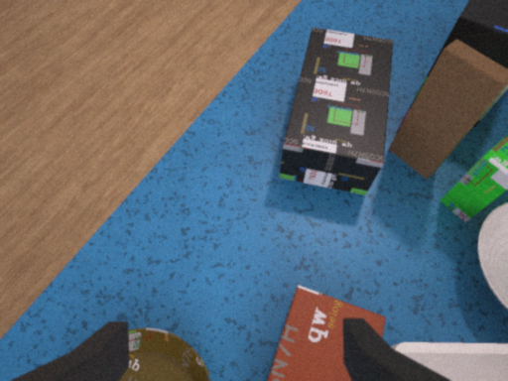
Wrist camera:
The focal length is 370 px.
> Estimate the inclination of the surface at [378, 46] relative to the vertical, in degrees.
90
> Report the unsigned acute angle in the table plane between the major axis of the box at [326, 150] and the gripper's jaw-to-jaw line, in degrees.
76
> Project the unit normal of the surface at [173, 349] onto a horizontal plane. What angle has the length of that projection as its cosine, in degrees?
35
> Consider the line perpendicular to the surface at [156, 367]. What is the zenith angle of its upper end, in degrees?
0
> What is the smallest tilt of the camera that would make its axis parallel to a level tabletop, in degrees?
61
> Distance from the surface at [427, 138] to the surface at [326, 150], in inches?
4
